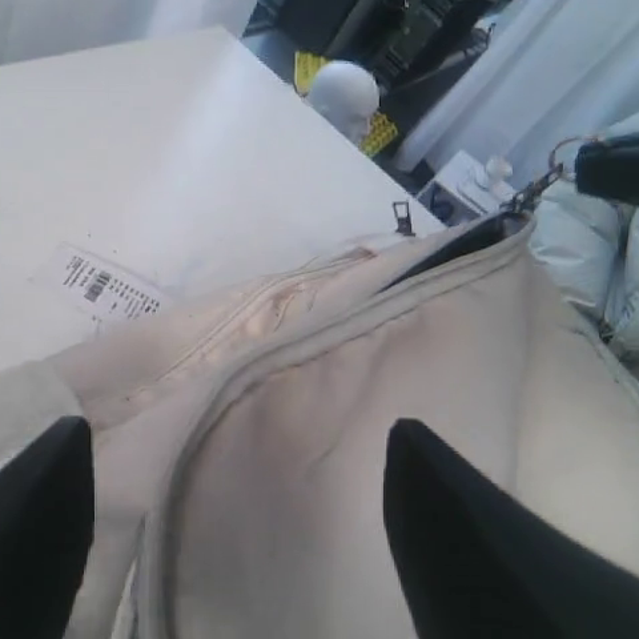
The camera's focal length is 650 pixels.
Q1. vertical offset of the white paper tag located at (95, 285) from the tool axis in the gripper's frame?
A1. 10.2 cm down

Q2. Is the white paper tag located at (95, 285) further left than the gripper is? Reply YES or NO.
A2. YES

